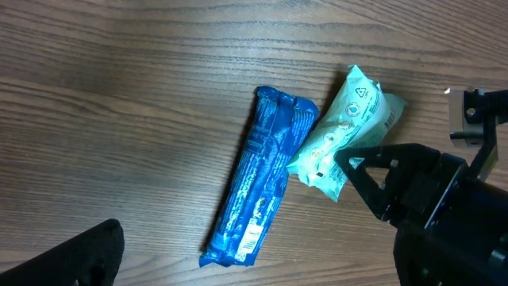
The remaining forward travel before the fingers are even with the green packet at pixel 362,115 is 6.1 inches.
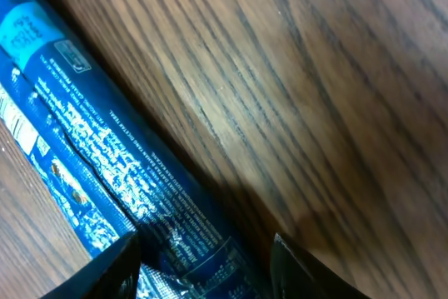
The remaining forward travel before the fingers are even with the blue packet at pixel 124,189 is 0.3 inches.
